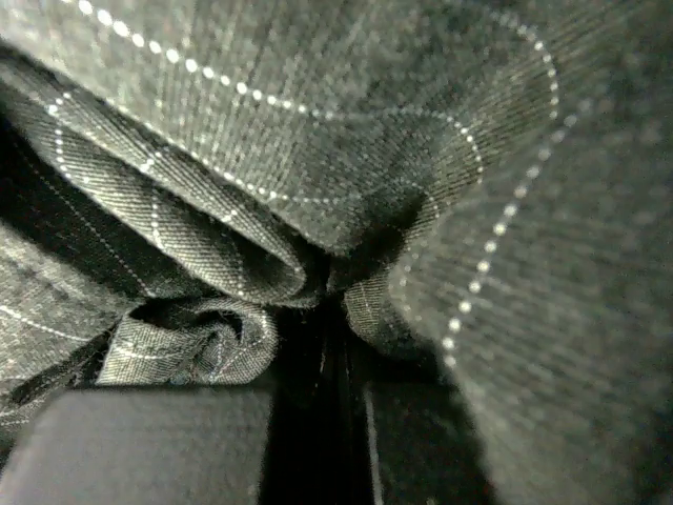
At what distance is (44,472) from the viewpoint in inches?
1.17

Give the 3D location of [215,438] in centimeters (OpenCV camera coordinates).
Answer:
(-1.0, 1.5, 3.3)

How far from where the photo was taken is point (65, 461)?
0.099ft

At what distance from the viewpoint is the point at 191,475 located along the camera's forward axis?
1.19 inches

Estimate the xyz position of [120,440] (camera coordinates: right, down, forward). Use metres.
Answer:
(-0.017, 0.014, 0.031)

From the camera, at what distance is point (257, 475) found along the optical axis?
32mm

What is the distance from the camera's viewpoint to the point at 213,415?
0.03 metres

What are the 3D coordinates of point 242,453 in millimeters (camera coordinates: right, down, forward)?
(-8, 16, 33)

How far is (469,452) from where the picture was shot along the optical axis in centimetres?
3.0

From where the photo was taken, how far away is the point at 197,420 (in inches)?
1.28

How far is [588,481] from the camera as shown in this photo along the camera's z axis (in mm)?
29

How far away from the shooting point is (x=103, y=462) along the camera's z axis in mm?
30
